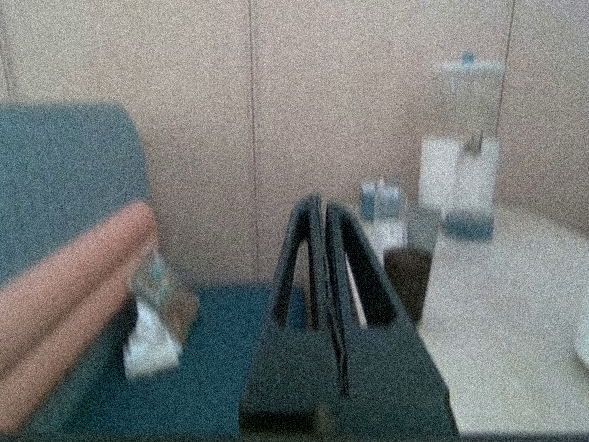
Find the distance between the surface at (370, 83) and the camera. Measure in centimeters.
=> 130.2 cm.
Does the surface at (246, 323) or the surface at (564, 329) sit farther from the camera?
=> The surface at (246, 323).
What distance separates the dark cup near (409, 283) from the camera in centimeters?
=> 60.9 cm.
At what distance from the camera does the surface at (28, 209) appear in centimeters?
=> 70.2 cm.
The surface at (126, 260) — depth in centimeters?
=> 101.6 cm.
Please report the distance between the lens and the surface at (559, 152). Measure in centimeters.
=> 140.5 cm.
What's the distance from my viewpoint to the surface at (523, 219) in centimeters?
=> 123.4 cm.
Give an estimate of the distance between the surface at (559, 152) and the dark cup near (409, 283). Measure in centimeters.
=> 113.6 cm.
